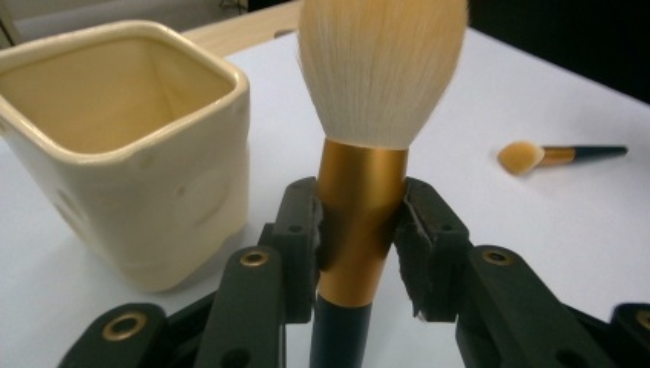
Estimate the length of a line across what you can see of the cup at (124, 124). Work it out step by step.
True span ~ 12.5 cm
Opposite edges: (124, 22), (124, 276)
Apparent span = 276 - 22 = 254 px
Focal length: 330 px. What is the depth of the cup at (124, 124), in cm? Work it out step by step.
Depth = focal length * true span / apparent span = 330 * 12.5 / 254 = 16.2 cm
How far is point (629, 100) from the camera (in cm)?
46.5
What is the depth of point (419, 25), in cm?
6.4
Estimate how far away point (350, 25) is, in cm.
6.6
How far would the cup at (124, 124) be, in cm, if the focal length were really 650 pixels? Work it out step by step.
Depth = focal length * true span / apparent span = 650 * 12.5 / 254 = 32.0 cm
